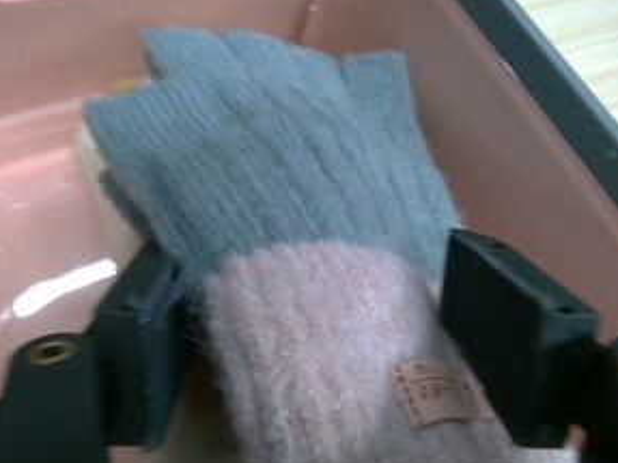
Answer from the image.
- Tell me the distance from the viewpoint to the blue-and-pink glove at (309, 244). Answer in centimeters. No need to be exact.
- roughly 10 centimeters
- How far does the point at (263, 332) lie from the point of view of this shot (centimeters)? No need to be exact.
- roughly 9 centimeters
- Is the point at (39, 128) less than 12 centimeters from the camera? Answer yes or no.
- no
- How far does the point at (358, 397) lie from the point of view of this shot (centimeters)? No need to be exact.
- roughly 8 centimeters
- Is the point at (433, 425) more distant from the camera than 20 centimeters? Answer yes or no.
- no
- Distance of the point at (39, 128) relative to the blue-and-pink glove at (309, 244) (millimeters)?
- roughly 141 millimeters
